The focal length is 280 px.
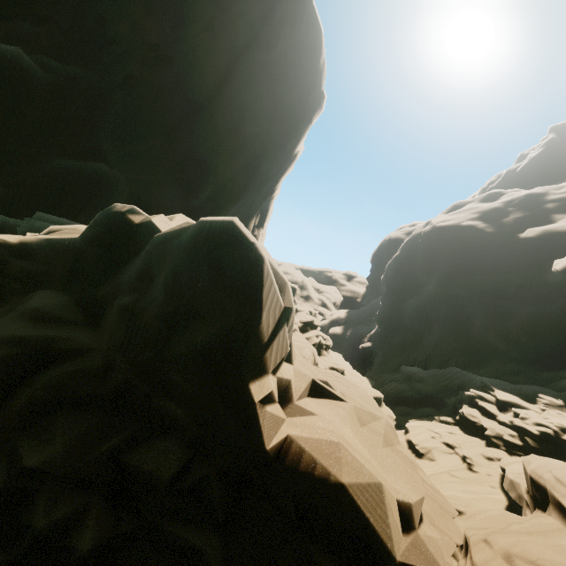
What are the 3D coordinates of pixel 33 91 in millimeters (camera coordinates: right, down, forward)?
(-11856, -9086, 13430)

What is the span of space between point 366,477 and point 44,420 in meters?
3.70

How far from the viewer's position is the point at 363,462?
334cm

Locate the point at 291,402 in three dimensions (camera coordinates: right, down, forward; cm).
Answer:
(11, 161, 381)

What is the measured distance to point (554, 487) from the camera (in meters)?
9.69

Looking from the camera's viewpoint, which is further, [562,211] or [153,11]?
[562,211]

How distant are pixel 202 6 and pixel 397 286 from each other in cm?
4991

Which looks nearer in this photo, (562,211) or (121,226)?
(121,226)

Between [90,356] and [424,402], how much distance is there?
28401 millimetres

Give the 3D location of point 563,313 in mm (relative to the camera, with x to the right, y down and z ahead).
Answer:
(22526, 2448, 22703)

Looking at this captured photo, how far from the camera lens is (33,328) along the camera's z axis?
3732 millimetres

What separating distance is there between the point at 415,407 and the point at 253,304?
28078 mm

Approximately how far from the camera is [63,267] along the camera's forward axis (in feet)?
16.9

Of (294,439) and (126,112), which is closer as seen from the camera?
(294,439)

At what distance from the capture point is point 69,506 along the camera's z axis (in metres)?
3.02

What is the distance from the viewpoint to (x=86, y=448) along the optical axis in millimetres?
3184

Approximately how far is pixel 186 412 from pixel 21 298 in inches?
173

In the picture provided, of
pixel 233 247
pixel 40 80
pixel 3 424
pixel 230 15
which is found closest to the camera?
pixel 233 247

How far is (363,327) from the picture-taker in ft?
247

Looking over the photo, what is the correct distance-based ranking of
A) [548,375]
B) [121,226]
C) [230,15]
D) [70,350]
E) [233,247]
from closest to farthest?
[233,247] < [70,350] < [121,226] < [230,15] < [548,375]

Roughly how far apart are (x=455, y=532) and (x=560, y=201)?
146ft

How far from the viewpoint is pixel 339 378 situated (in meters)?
6.02

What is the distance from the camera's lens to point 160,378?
3.29m
